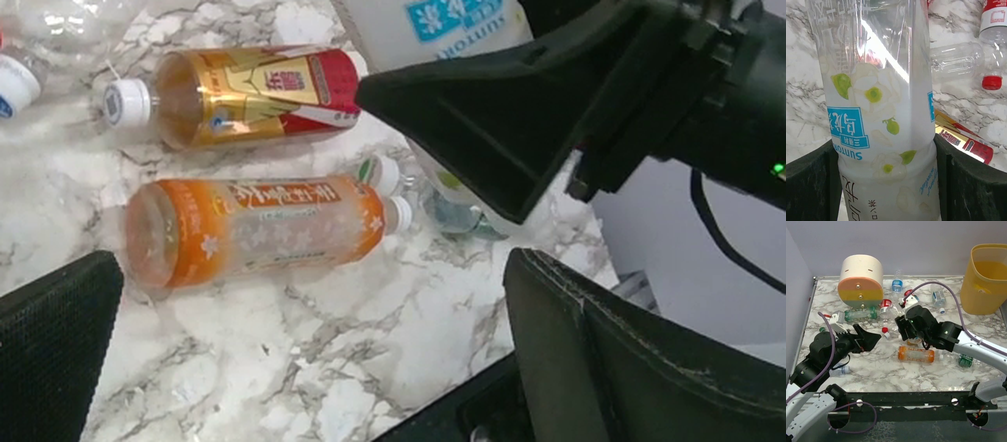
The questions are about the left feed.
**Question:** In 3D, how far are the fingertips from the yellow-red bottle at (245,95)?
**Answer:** 29.7 centimetres.

